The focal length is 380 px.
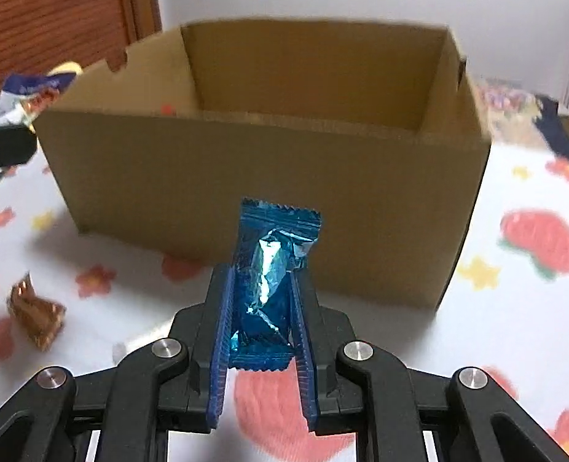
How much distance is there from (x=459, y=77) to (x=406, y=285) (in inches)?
5.86

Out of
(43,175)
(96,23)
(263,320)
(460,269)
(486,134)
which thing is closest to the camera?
(263,320)

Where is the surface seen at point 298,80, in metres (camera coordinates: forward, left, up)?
(0.388, -0.017, 0.162)

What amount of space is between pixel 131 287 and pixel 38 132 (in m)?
0.141

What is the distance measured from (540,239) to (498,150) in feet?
0.443

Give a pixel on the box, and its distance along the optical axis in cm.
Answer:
(270,188), 20.1 cm

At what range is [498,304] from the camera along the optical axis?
0.225 m

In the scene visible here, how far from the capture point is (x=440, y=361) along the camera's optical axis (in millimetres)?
202

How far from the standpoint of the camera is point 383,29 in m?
0.324

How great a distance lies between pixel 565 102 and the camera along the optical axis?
162.2 cm

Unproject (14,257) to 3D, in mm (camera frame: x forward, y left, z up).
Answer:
(281, 243, -32)

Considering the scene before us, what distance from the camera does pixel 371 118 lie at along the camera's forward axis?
15.36 inches

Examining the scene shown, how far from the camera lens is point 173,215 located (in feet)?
0.809

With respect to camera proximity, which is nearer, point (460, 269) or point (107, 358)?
point (107, 358)

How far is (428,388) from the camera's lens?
2.86 inches

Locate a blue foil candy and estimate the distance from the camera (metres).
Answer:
(266, 282), 0.116 metres

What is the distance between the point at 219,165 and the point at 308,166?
5.1 cm

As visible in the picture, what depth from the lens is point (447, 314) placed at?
226 mm

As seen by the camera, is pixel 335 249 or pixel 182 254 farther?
pixel 182 254
